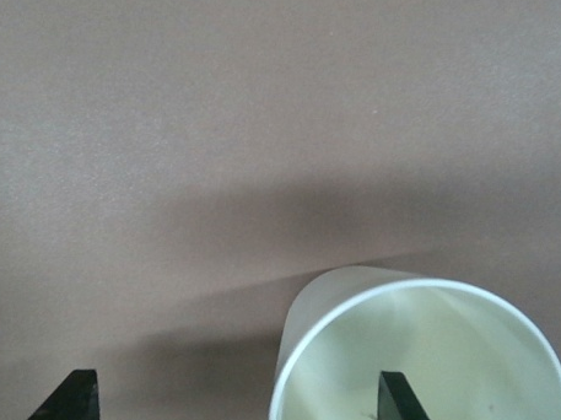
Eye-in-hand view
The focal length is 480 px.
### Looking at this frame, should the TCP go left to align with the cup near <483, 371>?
no

